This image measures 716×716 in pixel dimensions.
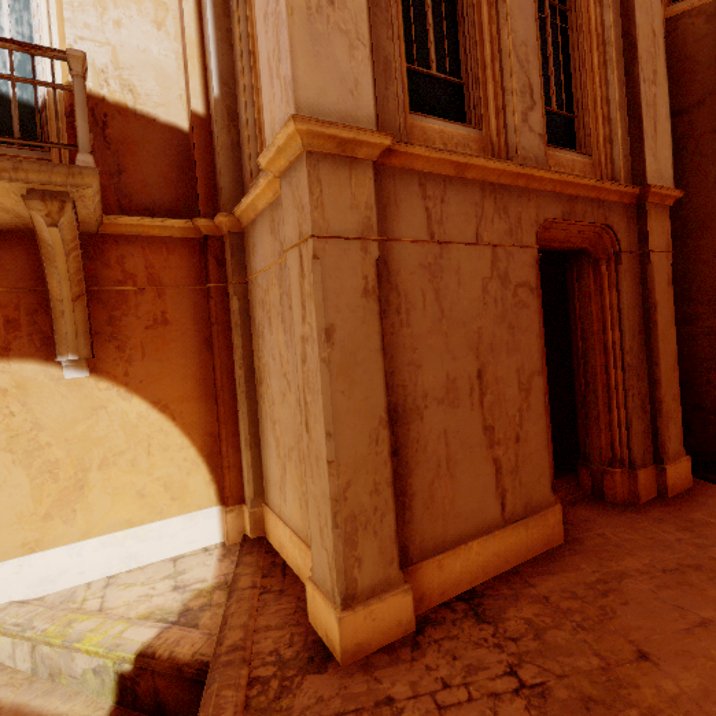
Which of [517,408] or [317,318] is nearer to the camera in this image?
[317,318]

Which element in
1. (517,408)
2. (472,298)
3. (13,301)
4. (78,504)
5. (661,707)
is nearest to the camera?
(661,707)

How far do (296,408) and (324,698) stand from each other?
2578mm

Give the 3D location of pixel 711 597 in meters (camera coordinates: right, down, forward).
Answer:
(3.42, 2.31, 4.19)

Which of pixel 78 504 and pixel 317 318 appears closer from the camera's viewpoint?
pixel 317 318

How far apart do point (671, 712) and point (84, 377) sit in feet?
22.1

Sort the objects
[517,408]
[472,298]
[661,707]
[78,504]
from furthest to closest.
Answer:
[78,504] > [517,408] > [472,298] > [661,707]

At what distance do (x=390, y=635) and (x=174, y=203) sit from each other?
6018mm

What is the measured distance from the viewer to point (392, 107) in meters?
4.26

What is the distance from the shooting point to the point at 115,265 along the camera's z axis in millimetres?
6007

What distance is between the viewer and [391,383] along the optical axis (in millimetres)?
4306

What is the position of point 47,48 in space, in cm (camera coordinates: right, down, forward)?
(-283, -284, 403)

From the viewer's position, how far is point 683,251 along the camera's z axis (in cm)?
732

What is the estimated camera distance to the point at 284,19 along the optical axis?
3588 mm

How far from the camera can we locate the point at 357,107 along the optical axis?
383cm

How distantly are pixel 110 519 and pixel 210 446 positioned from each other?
58.3 inches

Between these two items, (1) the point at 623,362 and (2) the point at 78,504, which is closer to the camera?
(2) the point at 78,504

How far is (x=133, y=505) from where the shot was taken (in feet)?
20.3

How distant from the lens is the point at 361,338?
155 inches

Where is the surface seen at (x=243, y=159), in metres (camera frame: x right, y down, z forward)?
(-1.60, -2.80, 6.13)

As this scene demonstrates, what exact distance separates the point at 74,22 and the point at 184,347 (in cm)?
448

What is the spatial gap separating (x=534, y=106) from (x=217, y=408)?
5910mm

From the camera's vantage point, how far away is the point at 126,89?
6.05 m
